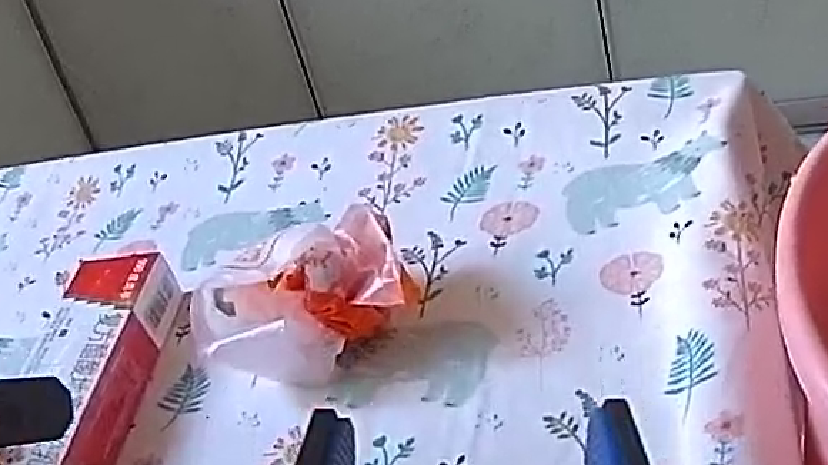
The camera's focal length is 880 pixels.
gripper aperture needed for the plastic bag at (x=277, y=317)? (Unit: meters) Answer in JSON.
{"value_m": 0.045}
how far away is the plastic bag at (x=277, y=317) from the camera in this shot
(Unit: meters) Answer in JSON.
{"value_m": 0.289}
